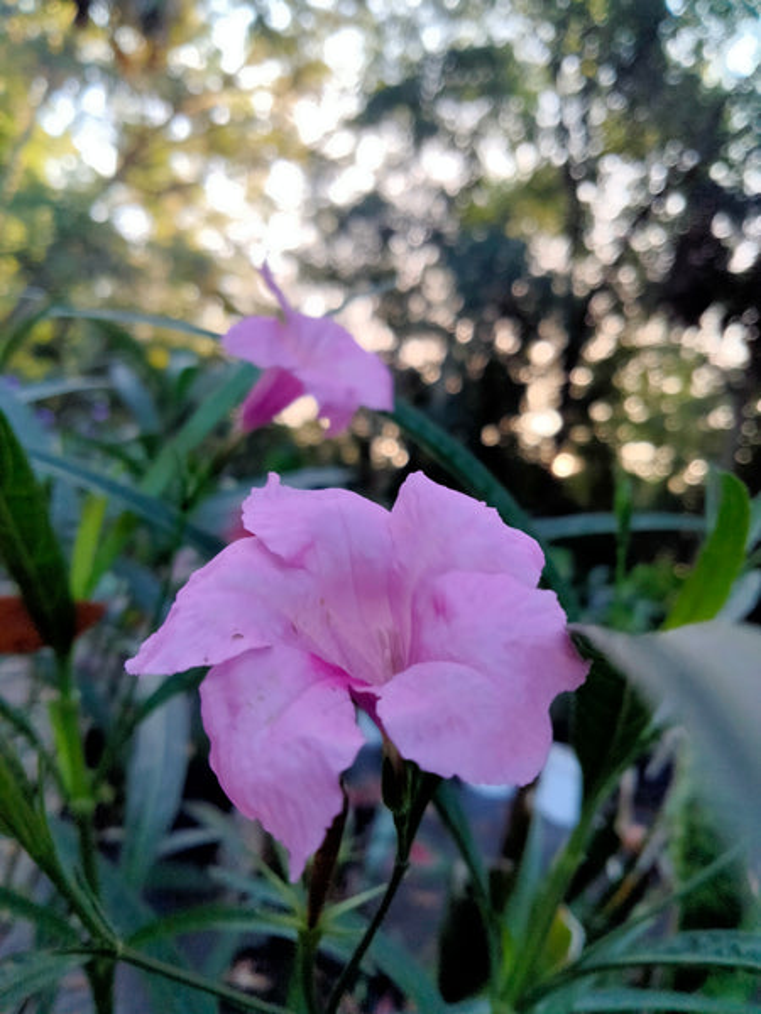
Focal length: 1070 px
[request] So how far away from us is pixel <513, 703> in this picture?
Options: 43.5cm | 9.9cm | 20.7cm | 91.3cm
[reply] 9.9cm
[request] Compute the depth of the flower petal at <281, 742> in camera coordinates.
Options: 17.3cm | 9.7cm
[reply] 9.7cm
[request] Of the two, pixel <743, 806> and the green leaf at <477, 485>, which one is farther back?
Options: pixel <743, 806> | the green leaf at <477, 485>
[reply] the green leaf at <477, 485>
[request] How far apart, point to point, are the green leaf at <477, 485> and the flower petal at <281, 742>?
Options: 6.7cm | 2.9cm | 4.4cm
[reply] 6.7cm
